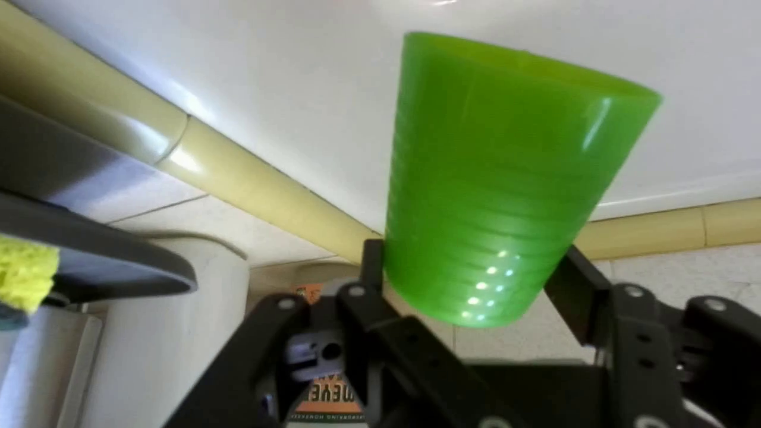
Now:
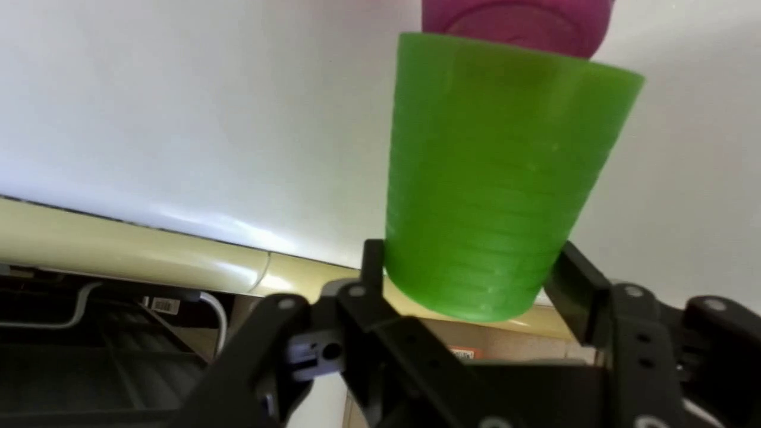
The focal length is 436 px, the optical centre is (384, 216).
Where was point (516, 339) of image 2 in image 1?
hidden
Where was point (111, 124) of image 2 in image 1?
out of view
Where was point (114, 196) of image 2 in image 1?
out of view
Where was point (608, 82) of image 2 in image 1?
moved
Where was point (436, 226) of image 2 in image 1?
moved
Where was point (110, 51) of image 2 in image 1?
out of view
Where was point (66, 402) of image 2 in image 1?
out of view
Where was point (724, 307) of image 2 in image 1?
on the gripper
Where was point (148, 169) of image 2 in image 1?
out of view
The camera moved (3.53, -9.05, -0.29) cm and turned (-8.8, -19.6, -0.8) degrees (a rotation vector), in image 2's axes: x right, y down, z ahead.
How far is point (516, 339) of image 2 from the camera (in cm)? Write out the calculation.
In image 1: hidden, so can't triangulate
Estimated depth ≈ 33.0 cm
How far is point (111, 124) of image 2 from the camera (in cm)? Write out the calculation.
In image 1: out of view, so can't triangulate
Estimated depth ≈ 14.5 cm
